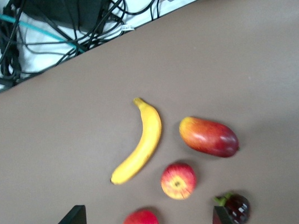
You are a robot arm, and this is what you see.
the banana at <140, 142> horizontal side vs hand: left
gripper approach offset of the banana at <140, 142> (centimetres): 29
